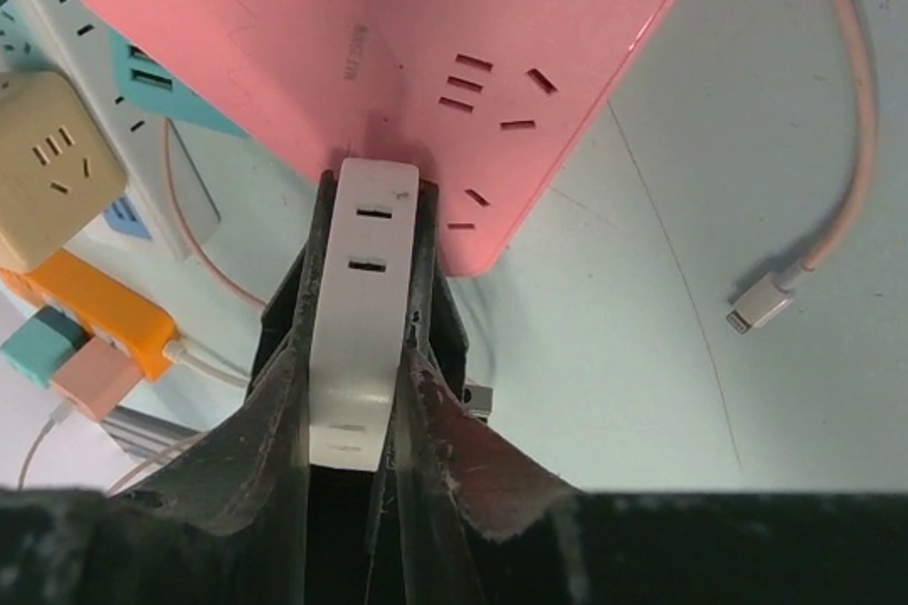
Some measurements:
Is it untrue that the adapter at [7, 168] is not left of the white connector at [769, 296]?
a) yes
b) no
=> a
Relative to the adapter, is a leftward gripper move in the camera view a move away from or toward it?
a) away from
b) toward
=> b
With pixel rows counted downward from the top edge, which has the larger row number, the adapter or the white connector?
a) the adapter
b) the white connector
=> b
